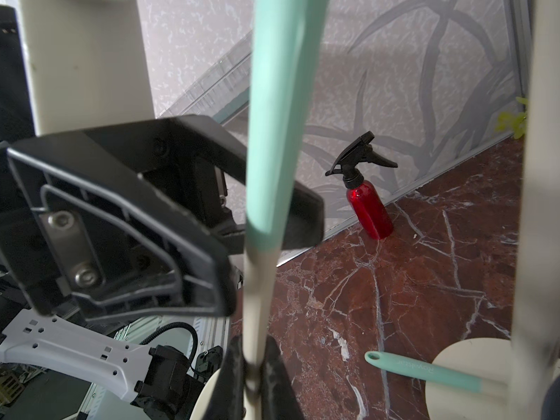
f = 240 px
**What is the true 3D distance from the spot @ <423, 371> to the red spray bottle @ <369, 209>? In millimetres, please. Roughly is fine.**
229 mm

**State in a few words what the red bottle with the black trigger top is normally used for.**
Spraying liquid

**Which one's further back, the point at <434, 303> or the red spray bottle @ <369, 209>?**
the red spray bottle @ <369, 209>

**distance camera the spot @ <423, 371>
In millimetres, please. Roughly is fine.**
289 mm

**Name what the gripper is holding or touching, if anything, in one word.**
Utensil

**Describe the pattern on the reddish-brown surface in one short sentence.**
It has a marble-like pattern with pale, irregular veins.

